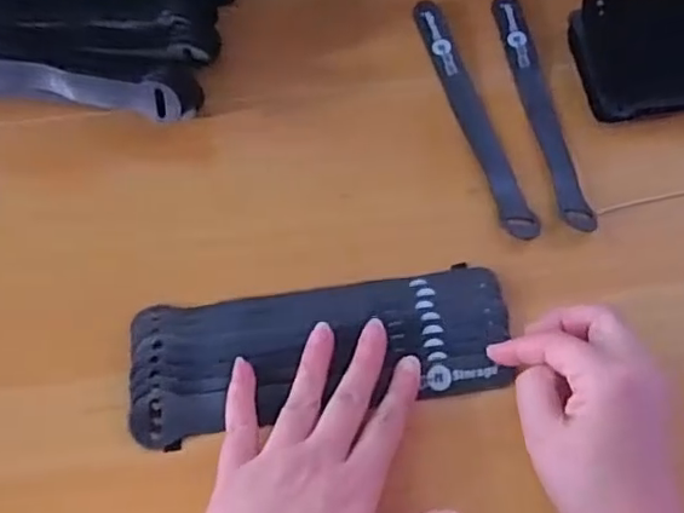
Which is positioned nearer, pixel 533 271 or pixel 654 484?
pixel 654 484

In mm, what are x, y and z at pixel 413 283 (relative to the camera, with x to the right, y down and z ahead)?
(43, 16, 400)

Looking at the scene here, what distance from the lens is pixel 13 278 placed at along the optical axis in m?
0.434

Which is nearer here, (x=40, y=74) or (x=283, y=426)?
(x=283, y=426)

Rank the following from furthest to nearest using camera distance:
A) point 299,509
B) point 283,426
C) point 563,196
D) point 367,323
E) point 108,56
1. point 108,56
2. point 563,196
3. point 367,323
4. point 283,426
5. point 299,509

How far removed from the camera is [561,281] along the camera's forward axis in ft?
1.348

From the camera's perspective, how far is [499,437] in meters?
0.353

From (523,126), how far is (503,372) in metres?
0.178

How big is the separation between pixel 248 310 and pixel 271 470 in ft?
0.340

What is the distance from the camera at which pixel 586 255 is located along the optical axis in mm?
410

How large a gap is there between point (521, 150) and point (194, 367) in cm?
24.2

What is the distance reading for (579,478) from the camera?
0.304 meters

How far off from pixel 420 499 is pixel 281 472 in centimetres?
8.0

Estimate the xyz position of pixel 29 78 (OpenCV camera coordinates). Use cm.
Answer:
(-19.2, -11.2, 45.4)

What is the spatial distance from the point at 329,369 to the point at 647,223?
0.700ft

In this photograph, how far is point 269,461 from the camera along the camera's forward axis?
1.066ft

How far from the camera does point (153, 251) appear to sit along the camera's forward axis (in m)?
0.477

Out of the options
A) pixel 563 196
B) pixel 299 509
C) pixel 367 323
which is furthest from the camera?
pixel 563 196

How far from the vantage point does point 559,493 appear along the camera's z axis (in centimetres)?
31.2

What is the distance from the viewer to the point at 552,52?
1.619ft

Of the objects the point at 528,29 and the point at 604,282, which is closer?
the point at 604,282

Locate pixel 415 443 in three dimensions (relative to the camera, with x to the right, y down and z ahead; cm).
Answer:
(3.9, 9.7, 36.1)

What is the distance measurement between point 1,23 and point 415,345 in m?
0.335
